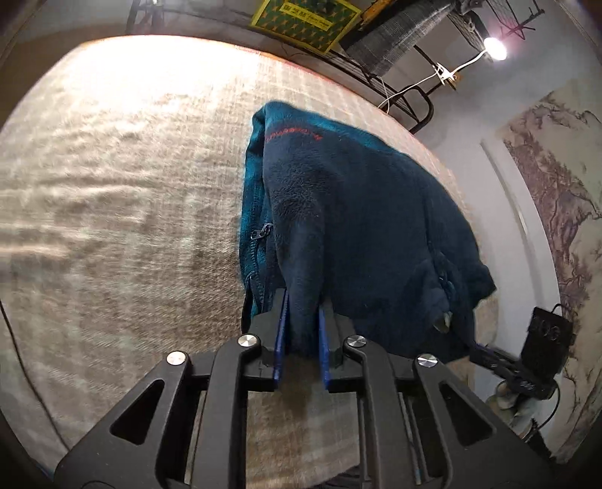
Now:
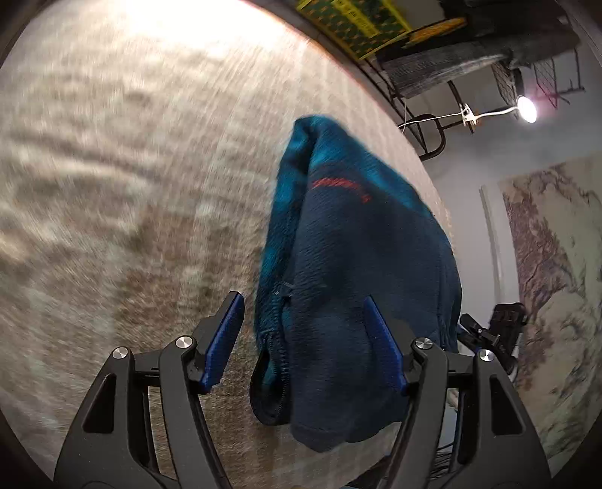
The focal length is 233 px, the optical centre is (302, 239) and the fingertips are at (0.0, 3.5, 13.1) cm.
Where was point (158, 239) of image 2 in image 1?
[159, 223]
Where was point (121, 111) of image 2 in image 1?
[121, 149]
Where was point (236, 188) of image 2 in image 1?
[212, 179]
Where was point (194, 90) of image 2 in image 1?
[169, 121]
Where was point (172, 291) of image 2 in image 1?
[173, 256]
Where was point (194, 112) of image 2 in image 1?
[172, 135]
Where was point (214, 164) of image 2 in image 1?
[193, 167]
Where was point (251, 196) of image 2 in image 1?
[225, 183]
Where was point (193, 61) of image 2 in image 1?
[164, 101]
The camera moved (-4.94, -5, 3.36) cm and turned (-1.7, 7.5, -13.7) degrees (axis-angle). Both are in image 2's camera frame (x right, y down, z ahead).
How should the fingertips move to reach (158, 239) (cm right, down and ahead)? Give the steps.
Match in image 1: (159, 223)
Lens distortion: too large to triangulate
Estimated depth ≈ 12.3 cm
Right of the camera ≈ -8.8 cm
Down from the camera ≈ 0.0 cm
Offset = (right, down, depth) − fingertips = (-8.8, 0.0, 12.3) − (0.0, 3.5, 13.1) = (-8.8, -3.5, -0.8) cm
Between the fingers? no
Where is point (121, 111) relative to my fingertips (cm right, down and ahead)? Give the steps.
Match in image 1: (121, 149)
Lens distortion: too large to triangulate
Estimated depth ≈ 11.1 cm
Right of the camera ≈ -13.2 cm
Down from the camera ≈ -9.3 cm
Offset = (right, down, depth) − fingertips = (-13.2, -9.3, 11.1) − (0.0, 3.5, 13.1) = (-13.2, -12.8, -2.0) cm
Between the fingers? no
